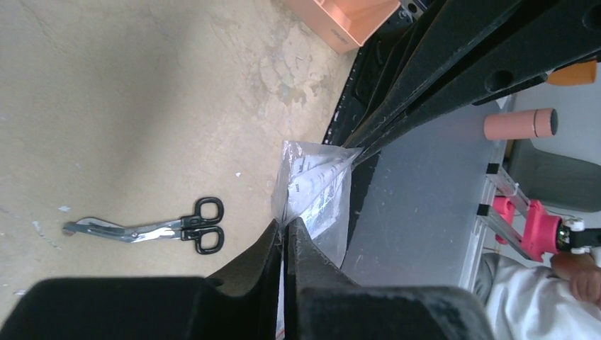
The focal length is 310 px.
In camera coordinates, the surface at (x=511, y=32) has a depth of eleven centimetres.
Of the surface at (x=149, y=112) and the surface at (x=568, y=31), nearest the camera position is the surface at (x=568, y=31).
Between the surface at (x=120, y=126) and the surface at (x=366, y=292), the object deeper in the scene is the surface at (x=120, y=126).
